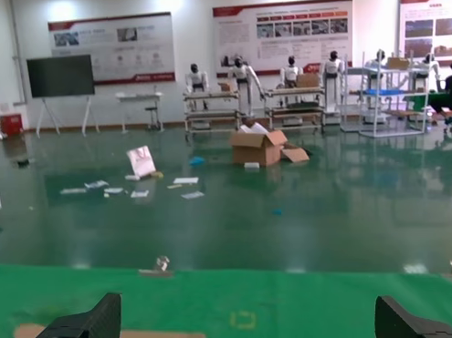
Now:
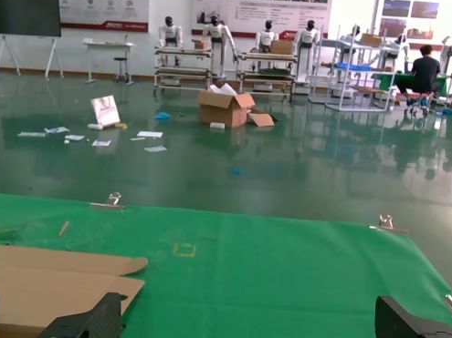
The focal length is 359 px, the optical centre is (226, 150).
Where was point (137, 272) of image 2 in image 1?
out of view
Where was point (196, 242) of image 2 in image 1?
[254, 310]
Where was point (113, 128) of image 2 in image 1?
[150, 178]
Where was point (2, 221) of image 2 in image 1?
[53, 298]
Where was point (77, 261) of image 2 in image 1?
out of view
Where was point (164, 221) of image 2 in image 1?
[217, 286]
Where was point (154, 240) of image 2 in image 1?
[209, 309]
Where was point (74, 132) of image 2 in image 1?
[112, 185]
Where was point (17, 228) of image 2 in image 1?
[69, 305]
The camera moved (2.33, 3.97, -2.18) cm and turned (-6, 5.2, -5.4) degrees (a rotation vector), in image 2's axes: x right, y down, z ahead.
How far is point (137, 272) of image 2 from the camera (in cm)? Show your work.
Match in image 1: out of view, so can't triangulate
Estimated depth ≈ 56.7 cm
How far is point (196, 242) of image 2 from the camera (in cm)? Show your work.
Match in image 1: (254, 310)
Lens distortion: small
Corrected for the turn = (254, 310) rotated by (6, -5.2, 5.4) degrees = (208, 267)
Shift in y = 267 - 242 = 25 px
Pixels from centre = 267 - 150 = 117 px
Depth = (focal length × move down - pixels from centre × move ahead) / shift = (359 × 3.97 - 117 × (-2.18)) / 25 = (1425.23 - (-255.06)) / 25 = 1680.29 / 25 = 67.2 cm
